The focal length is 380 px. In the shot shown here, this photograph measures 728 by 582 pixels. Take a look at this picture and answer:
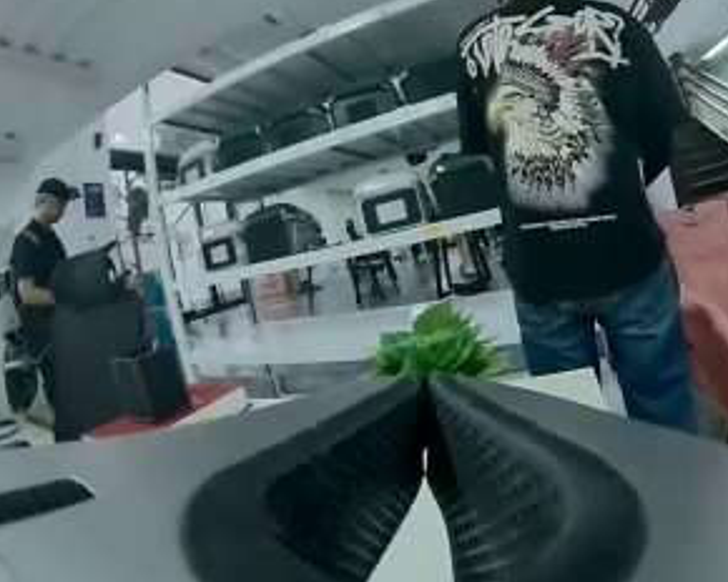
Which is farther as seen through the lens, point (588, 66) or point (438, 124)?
point (438, 124)

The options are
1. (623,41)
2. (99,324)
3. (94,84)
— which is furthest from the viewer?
(94,84)

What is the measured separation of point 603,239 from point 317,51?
136.9 cm

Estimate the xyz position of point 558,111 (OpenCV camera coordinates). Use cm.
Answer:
(41.5, -37.0, 67.8)

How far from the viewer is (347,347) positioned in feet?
5.604

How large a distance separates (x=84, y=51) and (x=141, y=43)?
50.9 centimetres

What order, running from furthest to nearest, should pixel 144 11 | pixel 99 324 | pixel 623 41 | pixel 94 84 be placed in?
pixel 94 84
pixel 144 11
pixel 99 324
pixel 623 41

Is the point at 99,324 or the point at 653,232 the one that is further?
the point at 99,324

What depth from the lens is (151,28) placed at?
2.328m

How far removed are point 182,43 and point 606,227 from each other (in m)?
3.185

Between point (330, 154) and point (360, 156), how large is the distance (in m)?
0.267

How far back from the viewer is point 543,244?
786mm

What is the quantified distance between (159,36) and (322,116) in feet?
6.907

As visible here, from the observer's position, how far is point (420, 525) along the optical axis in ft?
1.292

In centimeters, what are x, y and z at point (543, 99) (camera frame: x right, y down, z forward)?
(38.6, -40.3, 68.7)

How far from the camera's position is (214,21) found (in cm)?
226.8

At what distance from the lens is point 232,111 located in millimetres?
1916

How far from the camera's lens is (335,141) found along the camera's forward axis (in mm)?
1393

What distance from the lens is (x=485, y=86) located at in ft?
2.564

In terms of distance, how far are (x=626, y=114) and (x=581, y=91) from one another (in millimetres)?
116

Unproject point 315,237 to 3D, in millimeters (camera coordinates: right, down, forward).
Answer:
(-247, -262, 1912)

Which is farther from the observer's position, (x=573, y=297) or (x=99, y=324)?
(x=99, y=324)

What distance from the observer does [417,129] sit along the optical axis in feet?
4.764
